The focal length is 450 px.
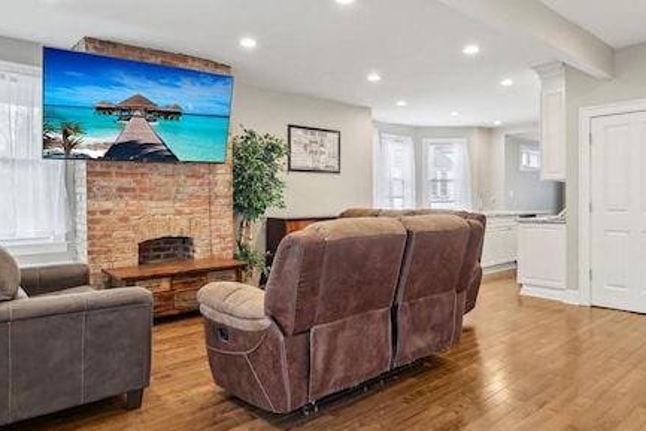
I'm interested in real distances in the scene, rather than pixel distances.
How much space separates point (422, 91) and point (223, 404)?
5081 millimetres

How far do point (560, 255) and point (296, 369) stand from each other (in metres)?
3.87

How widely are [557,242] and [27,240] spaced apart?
18.1ft

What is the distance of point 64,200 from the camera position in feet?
15.8

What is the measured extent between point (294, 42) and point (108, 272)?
2.84 metres

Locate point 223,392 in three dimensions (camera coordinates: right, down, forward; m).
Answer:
(-0.59, 1.08, 2.86)

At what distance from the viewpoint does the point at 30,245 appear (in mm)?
4647

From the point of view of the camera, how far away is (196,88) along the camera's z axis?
491cm

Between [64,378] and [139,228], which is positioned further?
[139,228]

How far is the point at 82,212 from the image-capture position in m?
4.63

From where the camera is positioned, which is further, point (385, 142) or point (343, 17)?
point (385, 142)

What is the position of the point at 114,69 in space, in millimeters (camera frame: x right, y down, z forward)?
(-1962, -1397, 4449)

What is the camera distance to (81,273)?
3.80 m

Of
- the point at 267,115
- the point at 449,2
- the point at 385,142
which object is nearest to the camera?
the point at 449,2

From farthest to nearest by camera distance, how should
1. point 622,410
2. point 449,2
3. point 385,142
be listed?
point 385,142 > point 449,2 > point 622,410

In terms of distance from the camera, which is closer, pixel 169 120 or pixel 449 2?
pixel 449 2

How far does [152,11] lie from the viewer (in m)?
3.78

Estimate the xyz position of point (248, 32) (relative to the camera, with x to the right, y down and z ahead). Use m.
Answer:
(-0.67, -1.70, 4.19)

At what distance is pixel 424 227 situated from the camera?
8.92ft

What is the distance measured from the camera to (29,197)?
4.66m

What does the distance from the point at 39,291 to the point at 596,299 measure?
202 inches

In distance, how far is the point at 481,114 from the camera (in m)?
7.79

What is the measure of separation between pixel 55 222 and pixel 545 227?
5279 mm
